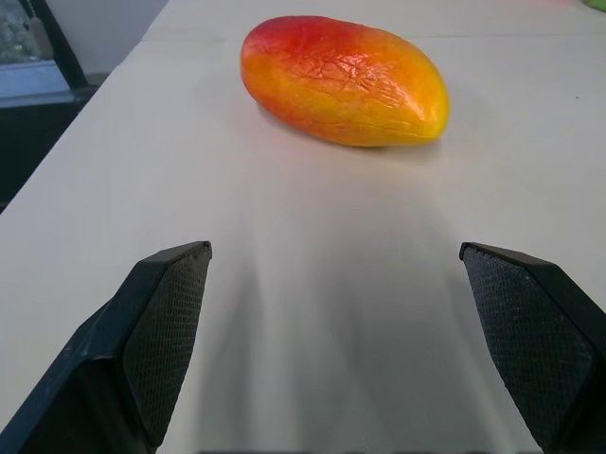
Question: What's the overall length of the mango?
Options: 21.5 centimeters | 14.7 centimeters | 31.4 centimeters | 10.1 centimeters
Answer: 10.1 centimeters

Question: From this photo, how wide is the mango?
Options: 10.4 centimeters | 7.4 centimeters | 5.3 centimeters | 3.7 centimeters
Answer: 5.3 centimeters

